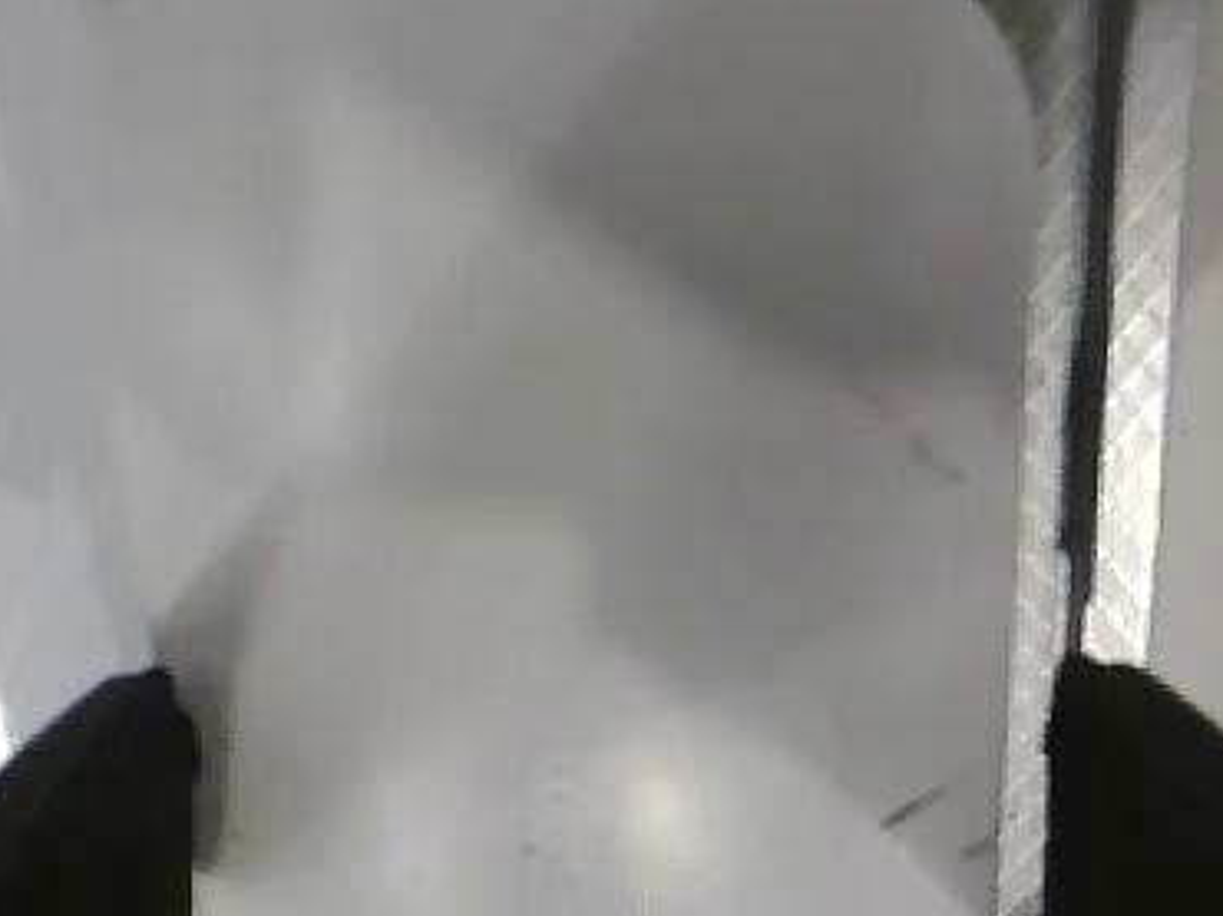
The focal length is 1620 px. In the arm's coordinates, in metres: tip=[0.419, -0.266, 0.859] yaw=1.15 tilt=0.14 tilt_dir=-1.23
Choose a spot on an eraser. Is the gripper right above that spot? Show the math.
Eraser: pixel (580, 590)
Going straight down, the gripper lands at: (607, 772)
Error right in the image ≈ -0.002 m
Error up in the image ≈ 0.019 m
Image right, in the arm's axes = (cos(yaw), sin(yaw)) = (cos(1.15), sin(1.15)) = (0.408, 0.913)
Image up, in the arm's axes = (-sin(yaw), cos(yaw)) = (-0.913, 0.408)
Move = error right * image right + error up * image up = -0.002 * (0.408, 0.913) + 0.019 * (-0.913, 0.408) = (-0.018, 0.006) m
Target = tip + move = (0.419, -0.266) + (-0.018, 0.006) = (0.401, -0.260) m
Length of the move = sqrt((-0.018)^2 + 0.006^2) = 0.019 m
Lined up (within 0.02 m)? 0.019 < 0.02, so yes
